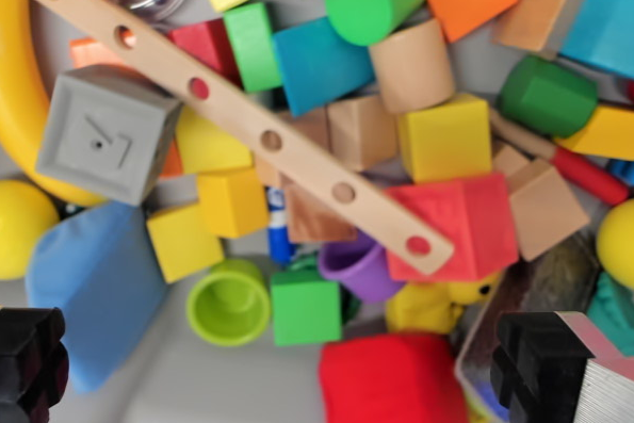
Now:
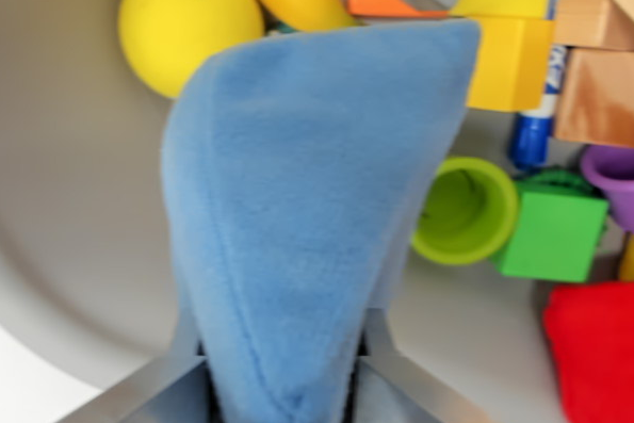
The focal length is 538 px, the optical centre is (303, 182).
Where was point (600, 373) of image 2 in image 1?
[348, 410]
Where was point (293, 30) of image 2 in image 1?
[79, 202]
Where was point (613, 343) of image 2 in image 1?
[355, 386]
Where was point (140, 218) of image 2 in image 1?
out of view
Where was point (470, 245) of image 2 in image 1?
[248, 327]
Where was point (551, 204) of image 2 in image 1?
[294, 290]
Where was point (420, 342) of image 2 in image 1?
[217, 408]
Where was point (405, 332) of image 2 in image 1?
[205, 403]
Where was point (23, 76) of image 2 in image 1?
out of view
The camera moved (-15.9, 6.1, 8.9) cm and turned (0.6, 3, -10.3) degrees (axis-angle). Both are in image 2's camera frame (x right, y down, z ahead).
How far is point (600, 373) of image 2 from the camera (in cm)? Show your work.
Same point in image 1: (348, 410)
Lens distortion: small
With the camera's turn undone = (348, 410) rotated by (-0.6, -3, 10.3) degrees = (278, 418)
Shift in x = 278 − 600 = -322 px
Pixels from centre = 278 − 303 = -25 px
Depth = (focal length × move right − pixels from centre × move ahead) / shift = (538 × (-15.9) − (-25) × 8.9) / (-322) = (-8554.2 − (-222.5)) / (-322) = -8331.7 / (-322) = 25.9 cm
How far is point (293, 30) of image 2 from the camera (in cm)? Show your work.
Same point in image 1: (79, 202)
Lens distortion: small
With the camera's turn undone = (79, 202) rotated by (-0.6, -3, 10.3) degrees = (45, 164)
Shift in x = 45 − 293 = -248 px
Pixels from centre = 45 − 303 = -258 px
Depth = (focal length × move right − pixels from centre × move ahead) / shift = (538 × (-15.9) − (-258) × 8.9) / (-248) = (-8554.2 − (-2296.2)) / (-248) = -6258 / (-248) = 25.2 cm
